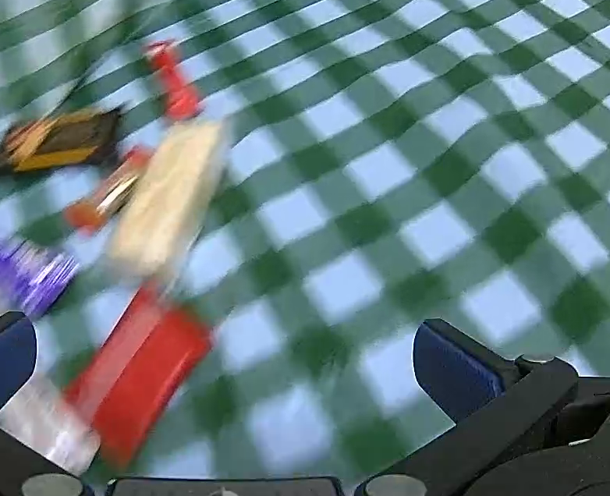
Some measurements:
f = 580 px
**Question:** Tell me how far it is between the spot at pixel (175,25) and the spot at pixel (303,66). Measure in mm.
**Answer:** About 141 millimetres

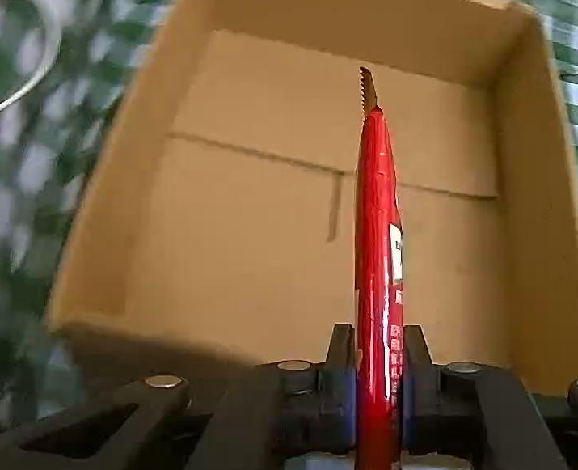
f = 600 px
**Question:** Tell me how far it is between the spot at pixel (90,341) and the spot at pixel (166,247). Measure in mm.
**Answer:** About 132 millimetres

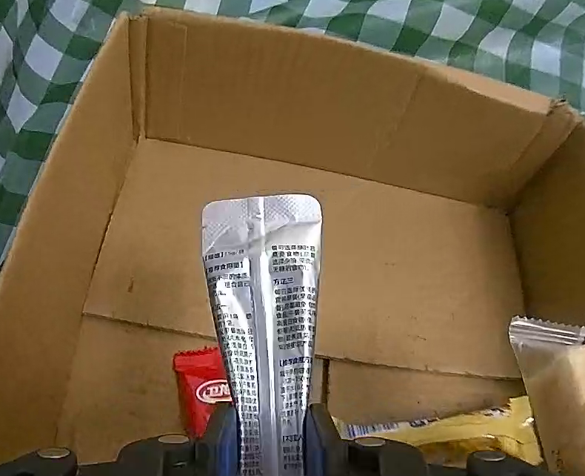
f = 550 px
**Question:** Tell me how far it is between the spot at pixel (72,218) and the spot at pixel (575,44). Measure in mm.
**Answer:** About 493 millimetres

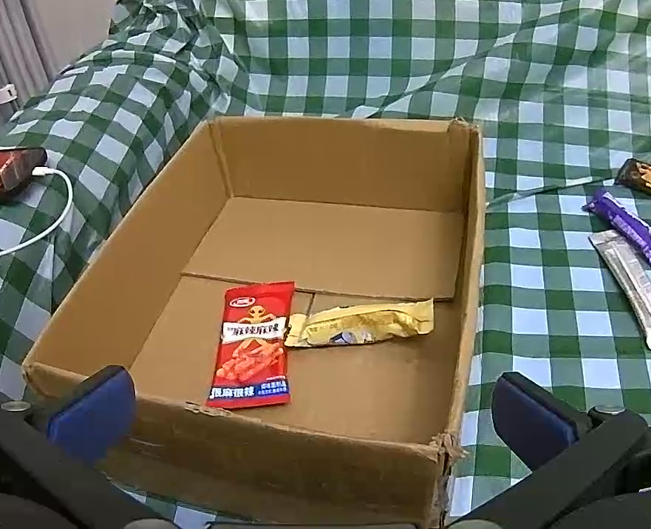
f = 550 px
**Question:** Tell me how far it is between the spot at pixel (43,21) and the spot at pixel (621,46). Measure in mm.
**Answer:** About 1116 millimetres

